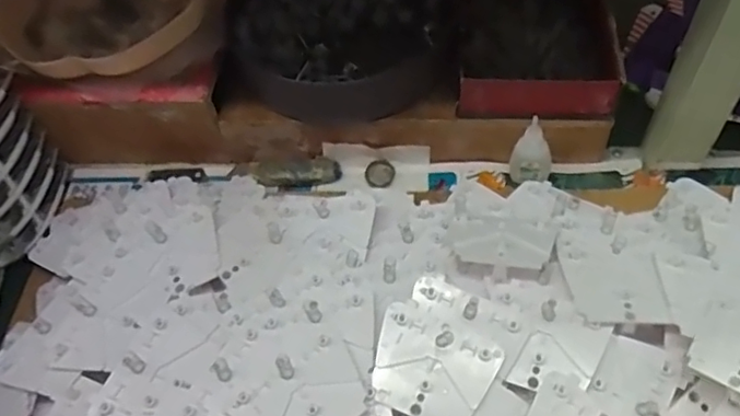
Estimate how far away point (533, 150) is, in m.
0.532
